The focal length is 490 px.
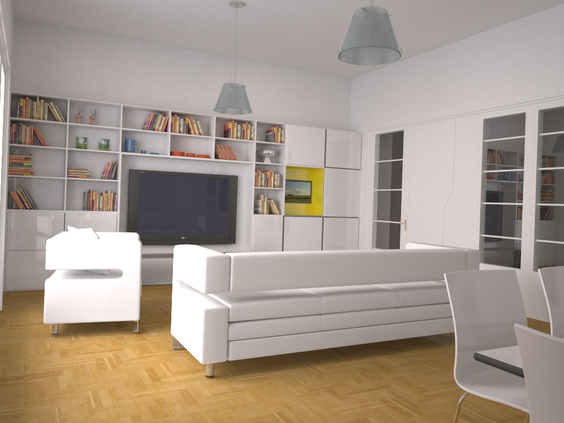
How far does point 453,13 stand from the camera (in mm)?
5720

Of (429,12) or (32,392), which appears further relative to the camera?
(429,12)

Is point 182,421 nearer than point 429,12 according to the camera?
Yes

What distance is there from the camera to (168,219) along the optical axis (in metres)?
7.18

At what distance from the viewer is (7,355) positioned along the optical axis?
12.0ft

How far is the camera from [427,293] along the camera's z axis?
4.17m

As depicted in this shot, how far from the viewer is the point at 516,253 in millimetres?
5809

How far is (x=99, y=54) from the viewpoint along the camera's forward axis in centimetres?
687

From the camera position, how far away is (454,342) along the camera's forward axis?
4.45 meters

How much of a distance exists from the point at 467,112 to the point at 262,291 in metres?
4.13

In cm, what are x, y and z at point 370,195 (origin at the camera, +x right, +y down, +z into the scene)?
(150, -10, 822)

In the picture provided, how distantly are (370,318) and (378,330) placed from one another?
0.46 ft

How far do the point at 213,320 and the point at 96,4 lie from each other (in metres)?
4.39

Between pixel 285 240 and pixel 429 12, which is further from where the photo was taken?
pixel 285 240

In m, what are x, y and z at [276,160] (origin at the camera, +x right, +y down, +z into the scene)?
(-0.10, -0.67, 8.07)

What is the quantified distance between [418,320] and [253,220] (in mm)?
3873

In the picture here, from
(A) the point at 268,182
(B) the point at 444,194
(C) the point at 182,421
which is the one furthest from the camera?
(A) the point at 268,182

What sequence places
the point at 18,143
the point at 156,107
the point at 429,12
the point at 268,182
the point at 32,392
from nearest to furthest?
the point at 32,392 → the point at 429,12 → the point at 18,143 → the point at 156,107 → the point at 268,182

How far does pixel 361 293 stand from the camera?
387cm

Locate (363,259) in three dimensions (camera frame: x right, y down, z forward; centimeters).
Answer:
(64, 46, 384)

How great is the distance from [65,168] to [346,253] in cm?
428

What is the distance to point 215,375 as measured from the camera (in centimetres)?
340

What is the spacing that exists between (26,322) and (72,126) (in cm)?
295
